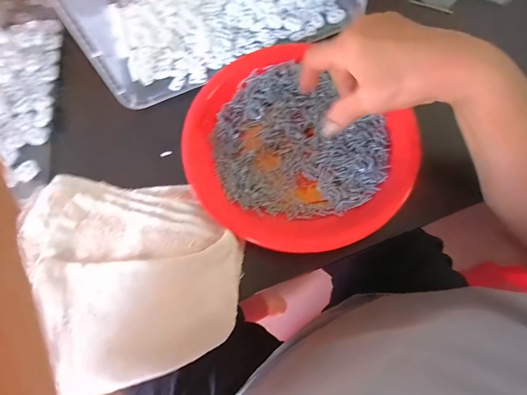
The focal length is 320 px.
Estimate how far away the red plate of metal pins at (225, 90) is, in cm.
32.8
